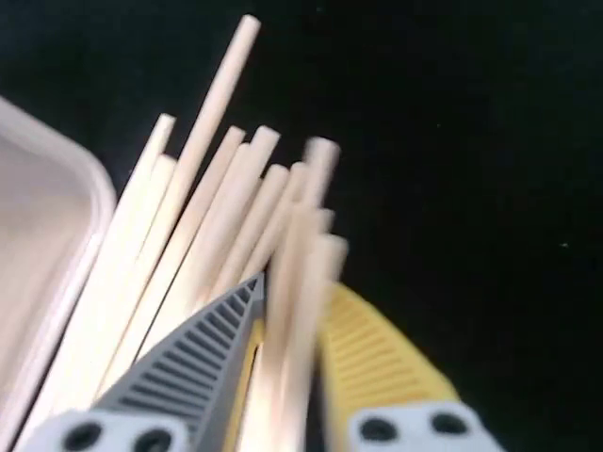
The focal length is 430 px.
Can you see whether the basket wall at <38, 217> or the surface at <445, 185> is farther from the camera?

basket wall at <38, 217>

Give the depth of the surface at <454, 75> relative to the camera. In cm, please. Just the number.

10.9

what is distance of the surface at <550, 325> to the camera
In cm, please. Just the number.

11.4

